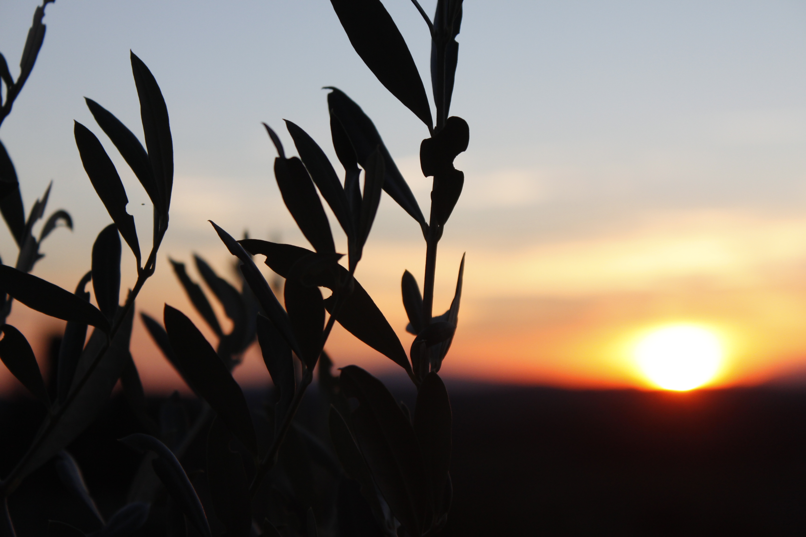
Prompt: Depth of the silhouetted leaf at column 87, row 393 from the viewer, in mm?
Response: 213 mm

